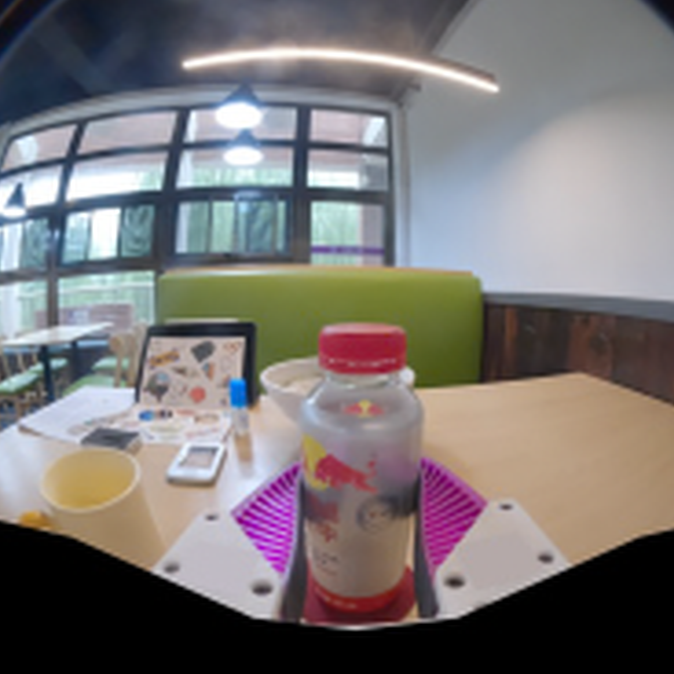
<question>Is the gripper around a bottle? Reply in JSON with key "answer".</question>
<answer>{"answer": "yes"}</answer>
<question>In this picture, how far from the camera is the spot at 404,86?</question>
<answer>Around 2.6 metres</answer>
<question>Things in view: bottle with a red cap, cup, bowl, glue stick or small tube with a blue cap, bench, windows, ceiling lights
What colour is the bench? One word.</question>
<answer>Green</answer>
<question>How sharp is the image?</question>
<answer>Slightly blurry, low resolution</answer>
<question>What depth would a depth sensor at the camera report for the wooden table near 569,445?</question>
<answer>Around 0.3 metres</answer>
